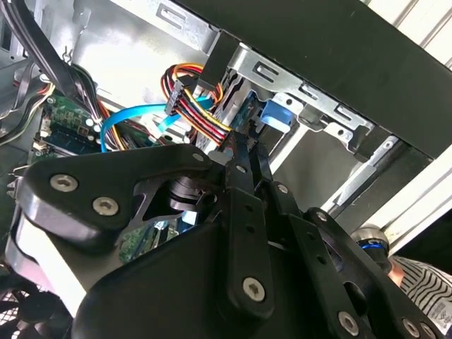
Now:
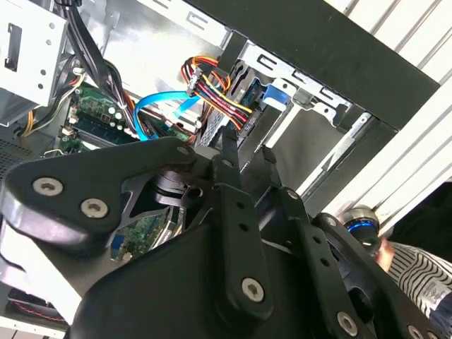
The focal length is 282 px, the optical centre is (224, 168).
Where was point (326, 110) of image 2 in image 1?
[341, 132]
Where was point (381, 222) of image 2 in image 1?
[390, 243]
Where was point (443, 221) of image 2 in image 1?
out of view
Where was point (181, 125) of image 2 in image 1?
[170, 138]
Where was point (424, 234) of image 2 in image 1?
[433, 249]
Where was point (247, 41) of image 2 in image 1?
[240, 44]
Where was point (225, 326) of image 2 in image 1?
on the gripper
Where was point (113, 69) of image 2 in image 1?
[85, 76]
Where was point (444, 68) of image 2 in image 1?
out of view
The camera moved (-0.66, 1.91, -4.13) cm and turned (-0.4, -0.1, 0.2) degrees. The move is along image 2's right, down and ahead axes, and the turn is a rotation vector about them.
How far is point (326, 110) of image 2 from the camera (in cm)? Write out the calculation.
Match in image 1: (341, 132)
Lens distortion: small
Without the rotation = (341, 132) rotated by (0.4, 0.1, -0.2) degrees = (342, 130)
Parallax in y = 130 - 110 = 20 px
Pixels from centre = 130 - 168 = -38 px
Depth = (focal length · move down - pixels from centre · move ahead) / parallax = (282 · 1.91 - (-38) · (-4.13)) / 20 = (538.62 - 156.94) / 20 = 381.68 / 20 = 19.1 cm
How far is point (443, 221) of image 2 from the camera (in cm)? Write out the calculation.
Match in image 1: out of view, so can't triangulate
Depth by eye ≈ 68.1 cm
